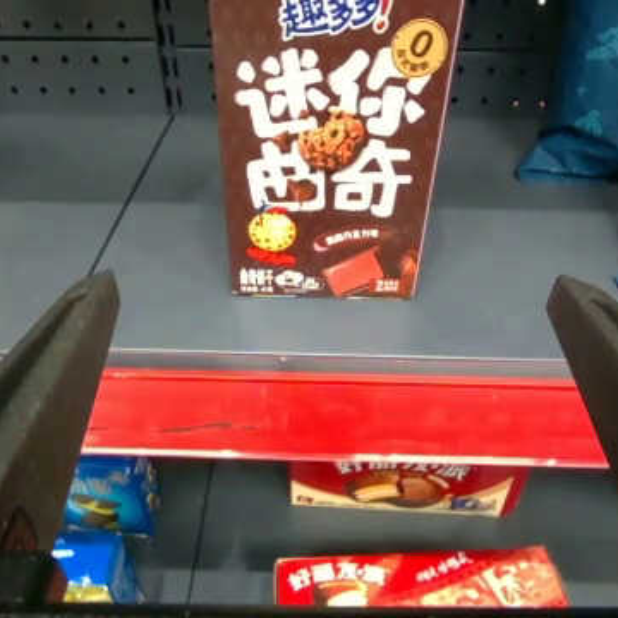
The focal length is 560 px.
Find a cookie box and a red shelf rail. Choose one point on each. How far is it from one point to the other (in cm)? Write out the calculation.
Cookie box: at (327, 153), depth ≈ 24.7 cm
Red shelf rail: at (318, 421), depth ≈ 25.4 cm
Gap in the image plane ≈ 12.0 cm
Depth gap = 25.4 - 24.7 = 0.7 cm
Total distance = sqrt(gap in the image plane^2 + depth gap^2) = sqrt(12.0^2 + 0.7^2) = 12.0 cm
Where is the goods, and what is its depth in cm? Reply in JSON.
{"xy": [378, 490], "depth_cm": 61.8}
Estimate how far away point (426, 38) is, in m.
0.221
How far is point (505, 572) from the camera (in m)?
0.492
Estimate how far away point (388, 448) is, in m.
0.261
